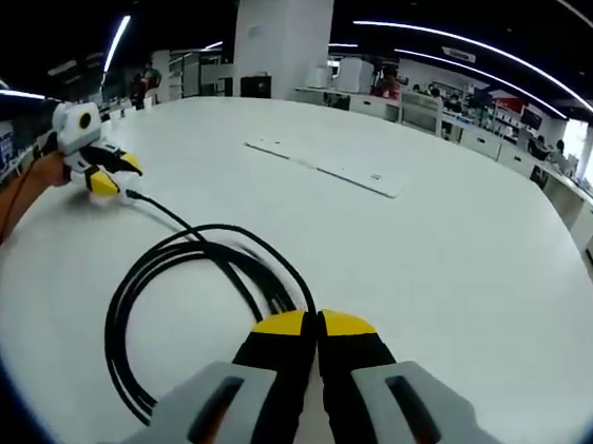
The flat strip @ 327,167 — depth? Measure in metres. Close to 0.344 metres.
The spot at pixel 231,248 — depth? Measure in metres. Close to 0.179 metres.
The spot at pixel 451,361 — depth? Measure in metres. Close to 0.104 metres.
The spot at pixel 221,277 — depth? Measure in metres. Close to 0.166 metres.
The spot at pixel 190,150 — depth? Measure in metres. Close to 0.405 metres.
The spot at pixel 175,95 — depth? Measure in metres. Close to 5.110 metres.
